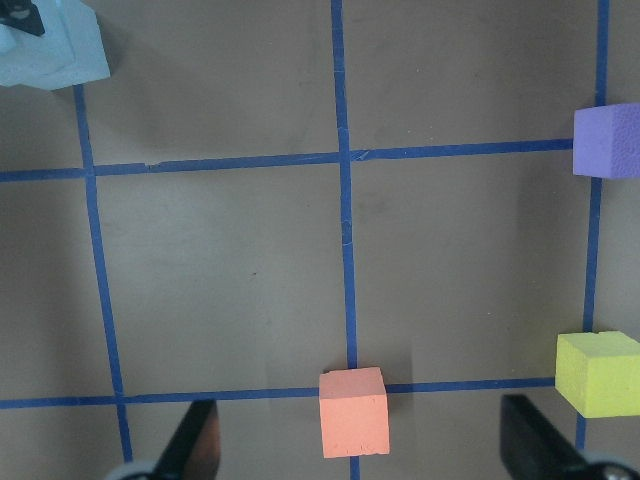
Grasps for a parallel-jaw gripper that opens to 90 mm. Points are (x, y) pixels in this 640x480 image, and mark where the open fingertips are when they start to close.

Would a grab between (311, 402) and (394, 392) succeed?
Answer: Yes

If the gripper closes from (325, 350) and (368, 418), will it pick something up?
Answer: No

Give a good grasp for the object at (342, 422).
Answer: [[311, 411], [395, 406]]

